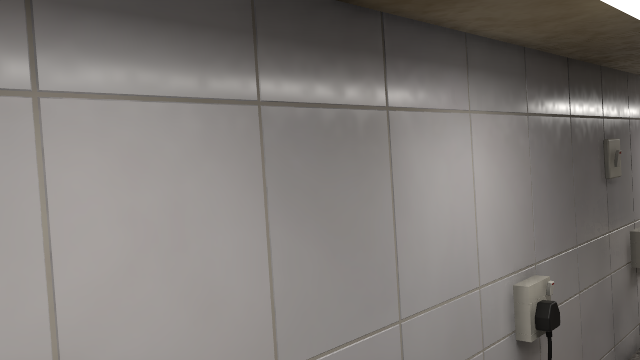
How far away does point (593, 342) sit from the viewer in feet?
3.935

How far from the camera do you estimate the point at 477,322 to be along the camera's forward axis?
33.03 inches

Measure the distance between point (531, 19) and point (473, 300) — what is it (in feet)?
1.264

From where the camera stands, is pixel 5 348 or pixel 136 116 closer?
pixel 5 348

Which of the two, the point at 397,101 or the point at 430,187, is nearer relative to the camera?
the point at 397,101

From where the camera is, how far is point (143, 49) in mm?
455

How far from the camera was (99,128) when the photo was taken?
1.399 ft

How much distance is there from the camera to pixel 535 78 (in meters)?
1.017

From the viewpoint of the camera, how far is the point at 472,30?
2.688 feet

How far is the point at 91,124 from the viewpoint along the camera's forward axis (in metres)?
0.422

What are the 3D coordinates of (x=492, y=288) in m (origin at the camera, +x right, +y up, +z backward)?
(0.253, -0.159, -0.876)

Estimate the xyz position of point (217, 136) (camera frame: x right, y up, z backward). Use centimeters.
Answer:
(-8.7, 3.7, -50.5)

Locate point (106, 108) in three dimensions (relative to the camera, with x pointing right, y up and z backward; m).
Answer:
(-0.154, 0.052, -0.431)

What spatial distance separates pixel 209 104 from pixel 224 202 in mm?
84

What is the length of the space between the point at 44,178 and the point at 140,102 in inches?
3.64

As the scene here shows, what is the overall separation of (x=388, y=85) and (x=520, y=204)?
0.387 m

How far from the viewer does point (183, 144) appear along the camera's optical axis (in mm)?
480

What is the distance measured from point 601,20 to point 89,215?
710 millimetres

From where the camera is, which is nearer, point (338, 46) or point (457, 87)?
point (338, 46)

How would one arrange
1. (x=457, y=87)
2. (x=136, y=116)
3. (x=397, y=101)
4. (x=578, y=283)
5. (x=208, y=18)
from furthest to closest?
(x=578, y=283), (x=457, y=87), (x=397, y=101), (x=208, y=18), (x=136, y=116)

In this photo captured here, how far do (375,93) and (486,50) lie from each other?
0.962 ft

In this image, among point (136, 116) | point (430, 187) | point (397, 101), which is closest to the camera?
point (136, 116)

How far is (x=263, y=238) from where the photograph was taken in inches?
21.32
